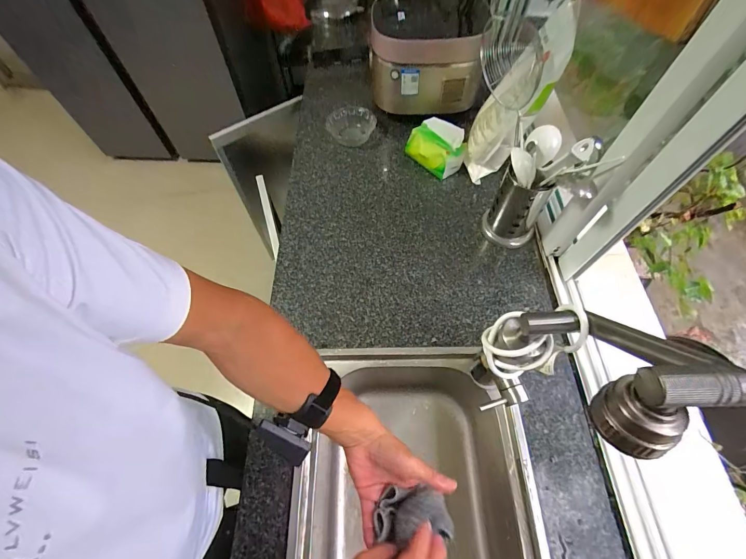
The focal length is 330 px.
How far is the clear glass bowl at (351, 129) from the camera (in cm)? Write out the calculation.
Endpoints: (325, 126), (376, 126)
Real span ≈ 14.1 cm
Span in the image = 376 − 325 = 51 px
Depth = focal length × real span / span in the image = 330 × 14.1 / 51 = 91.2 cm
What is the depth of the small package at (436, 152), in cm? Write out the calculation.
Endpoints: (410, 134), (463, 160)
Real span ≈ 15.1 cm
Span in the image = √((463 − 410)² + (160 − 134)²) = 59 px
Depth = focal length × real span / span in the image = 330 × 15.1 / 59 = 84.5 cm
